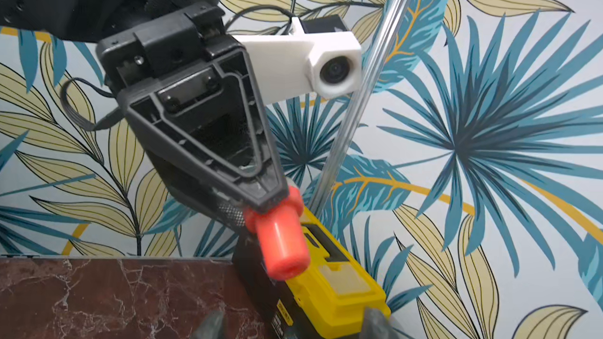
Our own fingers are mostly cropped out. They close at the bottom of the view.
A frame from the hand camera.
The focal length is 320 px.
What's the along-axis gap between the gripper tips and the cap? 29 mm.
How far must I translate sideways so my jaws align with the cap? 4 mm to the left.
